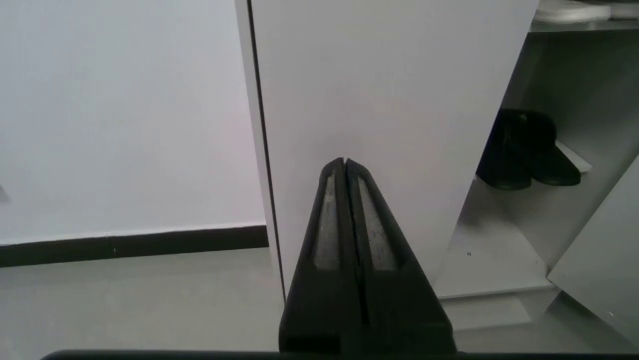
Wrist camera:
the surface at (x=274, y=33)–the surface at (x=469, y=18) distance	148 mm
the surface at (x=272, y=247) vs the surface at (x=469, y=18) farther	The surface at (x=272, y=247)
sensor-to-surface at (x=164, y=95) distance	517 mm
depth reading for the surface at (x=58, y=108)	512 mm
